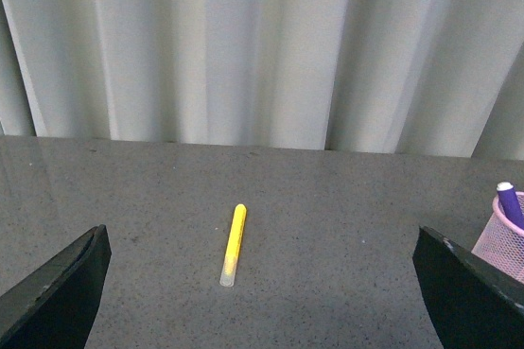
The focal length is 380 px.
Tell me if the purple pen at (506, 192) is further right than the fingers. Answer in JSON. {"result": true}
